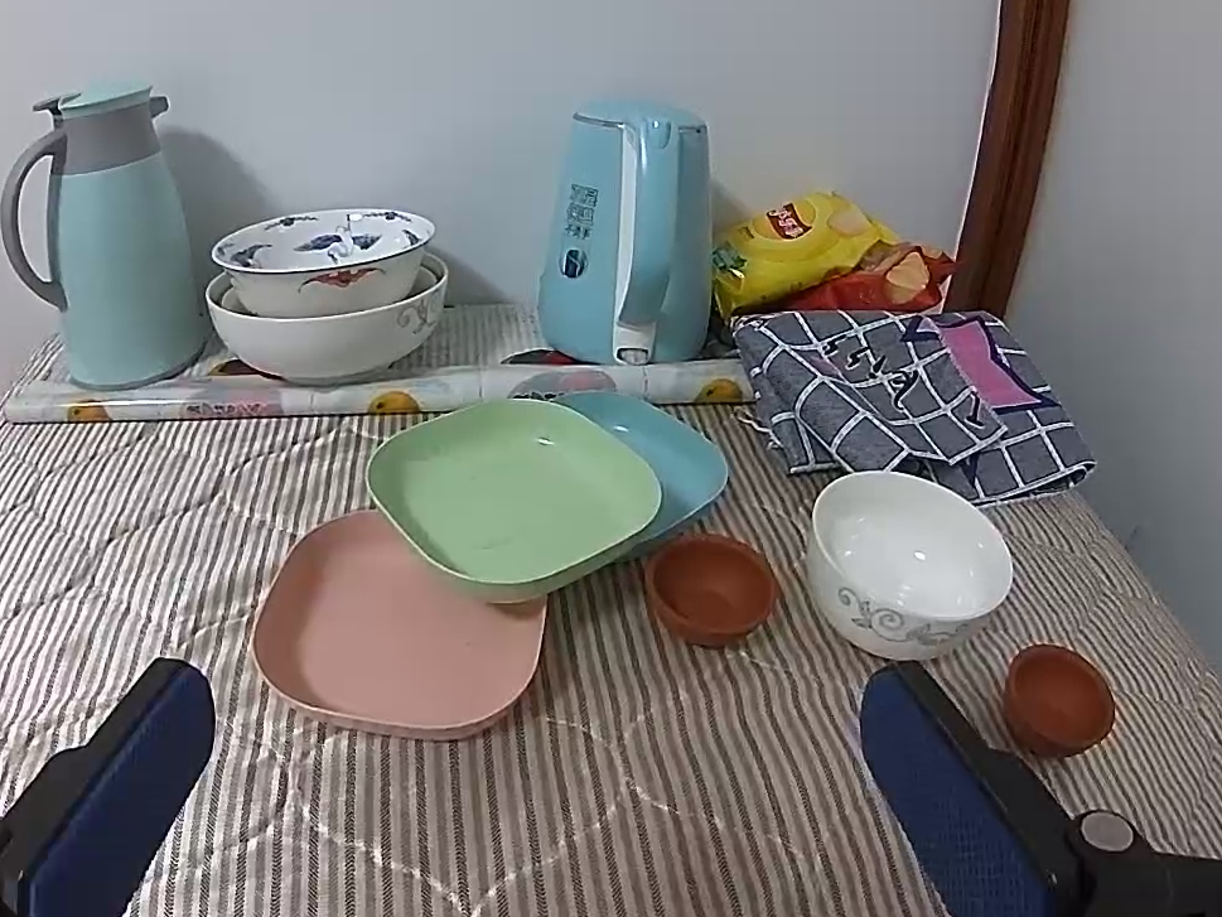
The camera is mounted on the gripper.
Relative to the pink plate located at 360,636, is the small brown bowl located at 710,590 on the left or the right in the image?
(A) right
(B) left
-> (A)
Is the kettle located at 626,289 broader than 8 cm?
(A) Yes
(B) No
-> (A)
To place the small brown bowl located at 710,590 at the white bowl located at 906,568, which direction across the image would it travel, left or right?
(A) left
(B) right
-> (B)
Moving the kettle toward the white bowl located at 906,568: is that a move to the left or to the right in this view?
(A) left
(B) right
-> (B)
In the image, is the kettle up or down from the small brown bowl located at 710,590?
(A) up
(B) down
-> (A)
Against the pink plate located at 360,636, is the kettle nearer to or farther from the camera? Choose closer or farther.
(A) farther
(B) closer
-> (A)
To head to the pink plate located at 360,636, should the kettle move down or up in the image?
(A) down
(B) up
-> (A)
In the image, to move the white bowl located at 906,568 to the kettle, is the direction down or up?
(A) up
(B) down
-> (A)
